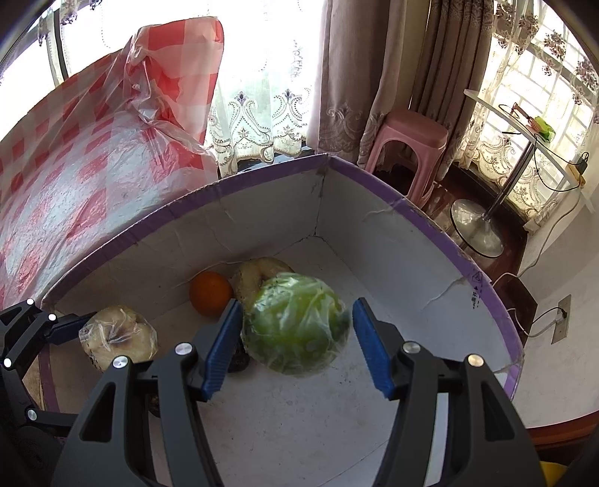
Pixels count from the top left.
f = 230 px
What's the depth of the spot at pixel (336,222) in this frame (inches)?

About 9.5in.

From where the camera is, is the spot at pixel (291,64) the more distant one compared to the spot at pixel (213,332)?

Yes.

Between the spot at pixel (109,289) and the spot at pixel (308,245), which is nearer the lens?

The spot at pixel (109,289).

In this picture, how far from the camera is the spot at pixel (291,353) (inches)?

About 3.5in.

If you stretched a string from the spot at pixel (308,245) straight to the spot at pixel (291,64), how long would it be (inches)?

About 34.5in.

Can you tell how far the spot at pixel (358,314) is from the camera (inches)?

About 4.2in.

